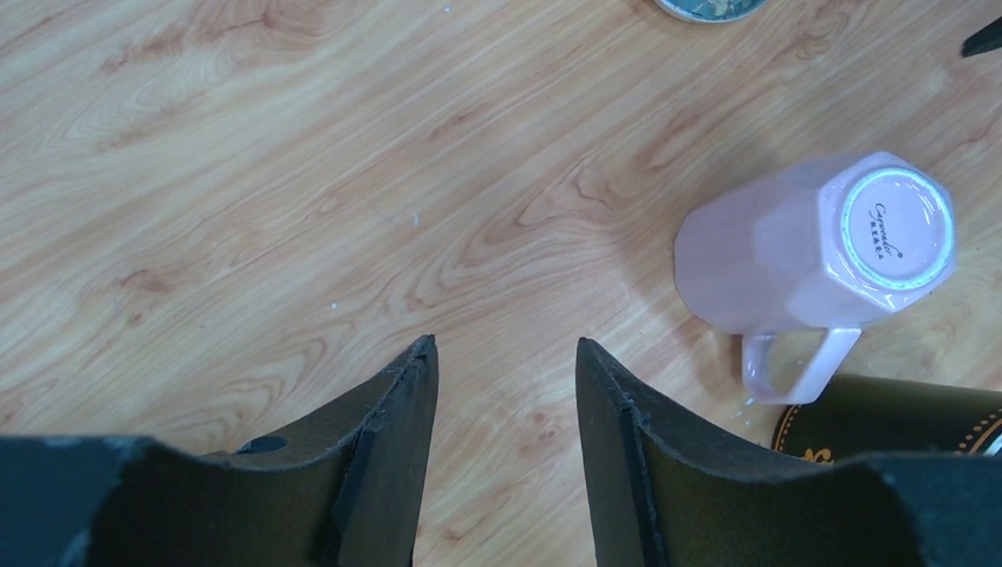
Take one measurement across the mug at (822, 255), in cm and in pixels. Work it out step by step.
Physical size ~ 11.6 cm
Opposite edges: (721, 329), (930, 178)
Size in the image = sqrt((930 - 721)**2 + (329 - 178)**2) = 258 px
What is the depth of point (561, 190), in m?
0.293
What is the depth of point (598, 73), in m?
0.301
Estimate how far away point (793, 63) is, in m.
0.315
